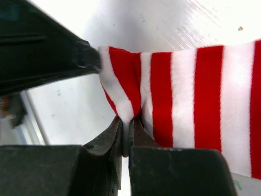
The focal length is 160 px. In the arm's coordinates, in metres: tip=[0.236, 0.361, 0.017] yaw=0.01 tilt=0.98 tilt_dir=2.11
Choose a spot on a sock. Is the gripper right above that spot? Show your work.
Sock: at (196, 102)
Where the gripper would land: (132, 115)
Error right in the picture ≈ 0.061 m
Error up in the picture ≈ 0.017 m
Picture right, in the arm's axes = (cos(yaw), sin(yaw)) = (cos(0.01), sin(0.01)) = (1.000, 0.010)
Picture up, in the arm's axes = (-sin(yaw), cos(yaw)) = (-0.010, 1.000)
Move = error right · picture right + error up · picture up = 0.061 · (1.000, 0.010) + 0.017 · (-0.010, 1.000) = (0.061, 0.018) m
Target = tip + move = (0.236, 0.361) + (0.061, 0.018) = (0.297, 0.379) m
Distance to move = √(0.061² + 0.018²) = 0.064 m
Lined up (within 0.02 m)? 0.064 ≥ 0.02, so no
